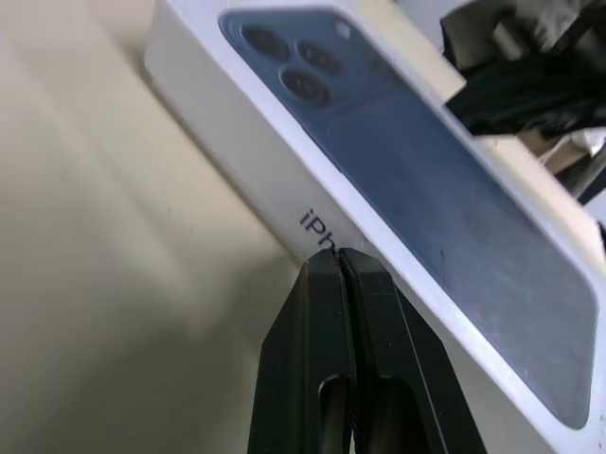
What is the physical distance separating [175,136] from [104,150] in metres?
0.024

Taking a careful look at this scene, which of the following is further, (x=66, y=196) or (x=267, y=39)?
(x=267, y=39)

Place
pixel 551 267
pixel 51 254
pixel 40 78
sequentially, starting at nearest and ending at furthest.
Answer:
1. pixel 51 254
2. pixel 40 78
3. pixel 551 267

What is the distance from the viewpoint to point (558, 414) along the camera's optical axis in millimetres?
94

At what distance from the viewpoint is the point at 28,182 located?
0.281 feet

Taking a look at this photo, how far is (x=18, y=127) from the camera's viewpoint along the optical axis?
9.1 cm

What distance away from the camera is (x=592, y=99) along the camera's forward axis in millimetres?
160

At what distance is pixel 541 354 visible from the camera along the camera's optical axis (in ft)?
0.345

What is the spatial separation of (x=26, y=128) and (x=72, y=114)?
0.013 m

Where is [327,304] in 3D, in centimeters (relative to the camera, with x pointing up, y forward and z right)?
(-1.4, 6.8, 0.4)

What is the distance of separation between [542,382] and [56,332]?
0.382 feet

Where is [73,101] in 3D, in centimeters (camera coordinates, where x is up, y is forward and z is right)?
(3.6, 10.5, -6.6)

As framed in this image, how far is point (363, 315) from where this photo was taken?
0.217 ft

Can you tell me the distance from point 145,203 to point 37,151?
0.028m

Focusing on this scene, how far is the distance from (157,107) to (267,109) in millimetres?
45

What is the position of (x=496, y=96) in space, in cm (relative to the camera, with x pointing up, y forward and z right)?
(5.5, 15.4, 8.0)

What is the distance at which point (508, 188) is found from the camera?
158 millimetres

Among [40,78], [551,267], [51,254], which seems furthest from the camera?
[551,267]

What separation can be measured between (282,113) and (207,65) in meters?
0.025

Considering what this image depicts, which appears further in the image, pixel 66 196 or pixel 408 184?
pixel 408 184

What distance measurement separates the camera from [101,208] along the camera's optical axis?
3.62 inches

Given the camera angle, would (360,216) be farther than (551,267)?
No

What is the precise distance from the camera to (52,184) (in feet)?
0.290
